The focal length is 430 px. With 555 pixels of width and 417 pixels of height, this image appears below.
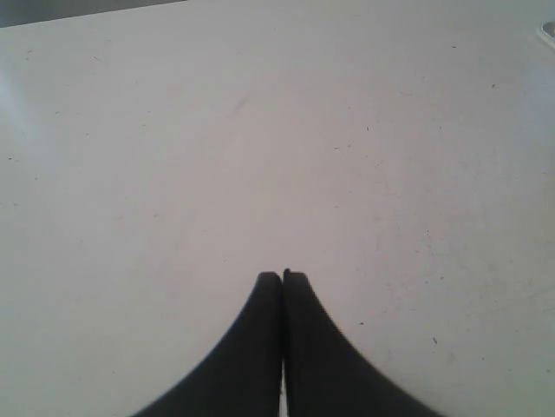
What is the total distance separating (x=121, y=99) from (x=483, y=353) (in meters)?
0.391

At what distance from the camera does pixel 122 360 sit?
0.762 feet

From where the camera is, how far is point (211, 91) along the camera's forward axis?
446 mm

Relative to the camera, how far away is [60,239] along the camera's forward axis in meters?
0.302

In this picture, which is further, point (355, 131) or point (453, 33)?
point (453, 33)

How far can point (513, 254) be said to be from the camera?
0.868 feet

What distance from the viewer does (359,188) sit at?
320mm

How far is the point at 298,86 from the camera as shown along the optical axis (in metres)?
0.441

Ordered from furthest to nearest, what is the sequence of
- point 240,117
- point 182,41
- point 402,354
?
point 182,41 > point 240,117 > point 402,354

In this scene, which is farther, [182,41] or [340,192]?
[182,41]

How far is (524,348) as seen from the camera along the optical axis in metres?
0.221

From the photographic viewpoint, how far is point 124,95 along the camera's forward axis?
45.2cm

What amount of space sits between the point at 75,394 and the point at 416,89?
1.215 feet

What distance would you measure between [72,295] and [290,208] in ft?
0.498

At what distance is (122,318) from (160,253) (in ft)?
0.161

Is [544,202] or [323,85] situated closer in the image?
[544,202]

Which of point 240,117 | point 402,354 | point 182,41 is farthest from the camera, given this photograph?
point 182,41

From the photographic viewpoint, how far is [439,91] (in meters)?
0.411

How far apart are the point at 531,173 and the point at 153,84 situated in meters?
0.368

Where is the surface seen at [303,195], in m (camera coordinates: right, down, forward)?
(0.021, 0.004, 0.318)

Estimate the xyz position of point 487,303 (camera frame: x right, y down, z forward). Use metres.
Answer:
(0.119, 0.064, 0.241)

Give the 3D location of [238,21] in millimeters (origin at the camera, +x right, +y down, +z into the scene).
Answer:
(-51, -225, 576)

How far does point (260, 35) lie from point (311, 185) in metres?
0.290
